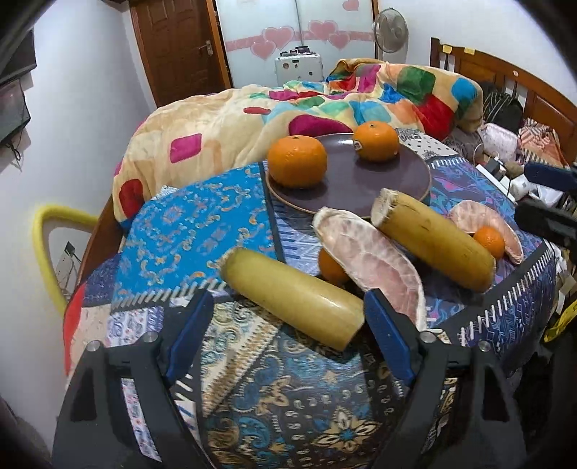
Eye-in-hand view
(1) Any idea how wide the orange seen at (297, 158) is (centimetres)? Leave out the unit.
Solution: 6.3
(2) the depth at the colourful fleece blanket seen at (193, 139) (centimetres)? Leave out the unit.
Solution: 49.9
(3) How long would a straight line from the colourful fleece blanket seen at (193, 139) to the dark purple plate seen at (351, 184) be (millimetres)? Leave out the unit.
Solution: 449
